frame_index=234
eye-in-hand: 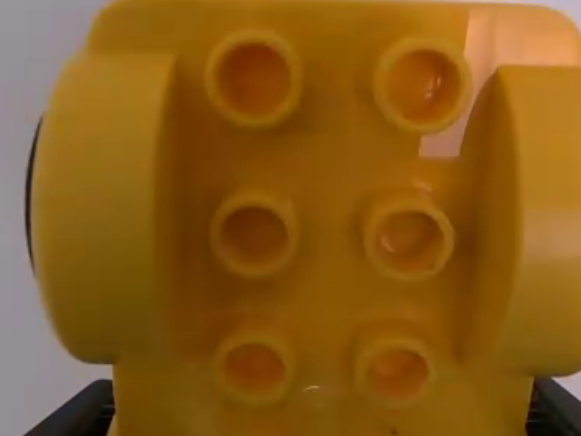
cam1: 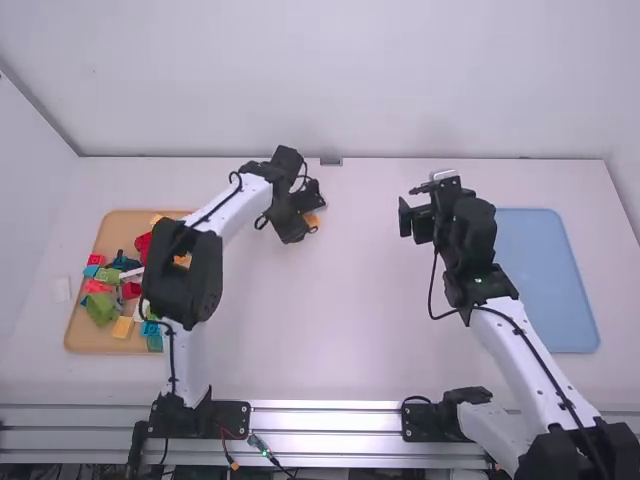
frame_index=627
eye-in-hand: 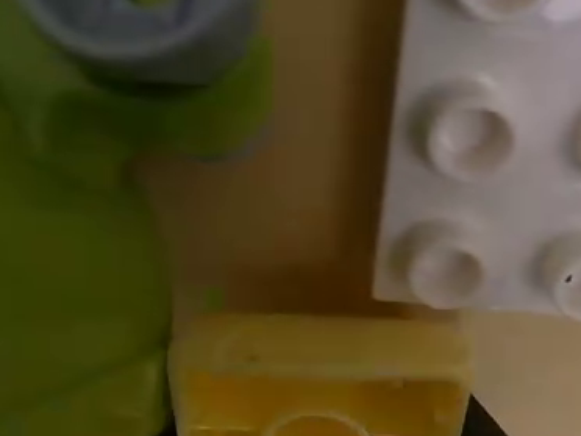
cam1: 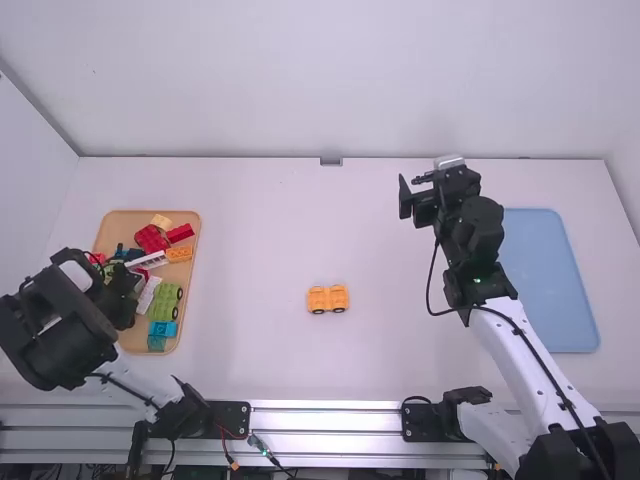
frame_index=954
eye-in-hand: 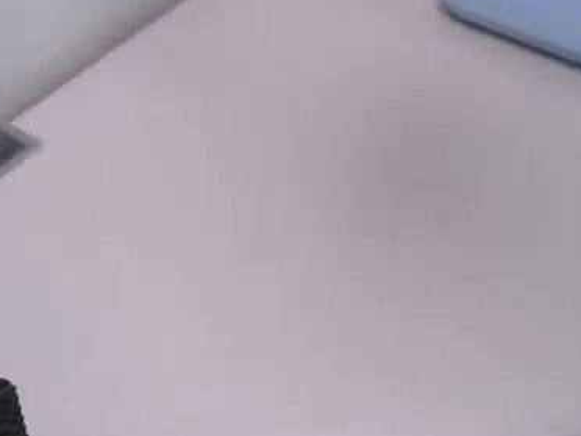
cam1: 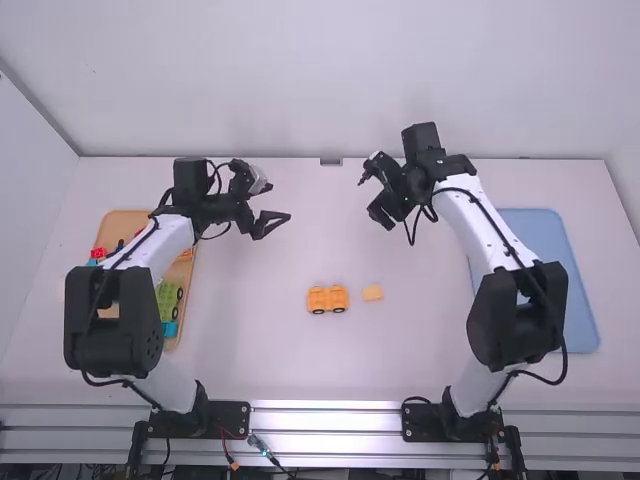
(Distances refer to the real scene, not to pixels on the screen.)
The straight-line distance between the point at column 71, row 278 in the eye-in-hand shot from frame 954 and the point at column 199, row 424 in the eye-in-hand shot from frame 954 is 10.8 cm.
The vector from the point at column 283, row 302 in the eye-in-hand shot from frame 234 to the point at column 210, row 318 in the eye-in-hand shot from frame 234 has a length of 0.9 cm.
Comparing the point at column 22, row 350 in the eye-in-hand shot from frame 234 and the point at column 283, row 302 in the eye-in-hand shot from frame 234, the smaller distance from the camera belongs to the point at column 283, row 302 in the eye-in-hand shot from frame 234.
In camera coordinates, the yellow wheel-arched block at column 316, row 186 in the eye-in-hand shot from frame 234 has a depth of 6.7 cm.
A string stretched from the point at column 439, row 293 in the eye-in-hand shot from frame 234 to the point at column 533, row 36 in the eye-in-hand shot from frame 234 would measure 3.1 cm.
